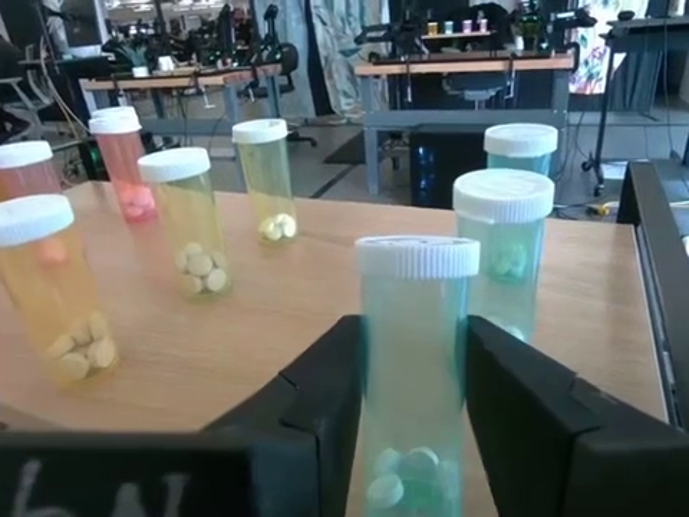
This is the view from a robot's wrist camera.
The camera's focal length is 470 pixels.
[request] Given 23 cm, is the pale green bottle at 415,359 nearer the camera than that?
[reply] Yes
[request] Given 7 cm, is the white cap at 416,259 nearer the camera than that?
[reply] No
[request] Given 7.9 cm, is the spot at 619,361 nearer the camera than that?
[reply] No
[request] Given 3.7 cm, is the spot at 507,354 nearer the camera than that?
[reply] No
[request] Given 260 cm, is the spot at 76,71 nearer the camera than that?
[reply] No
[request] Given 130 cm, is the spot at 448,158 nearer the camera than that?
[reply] No
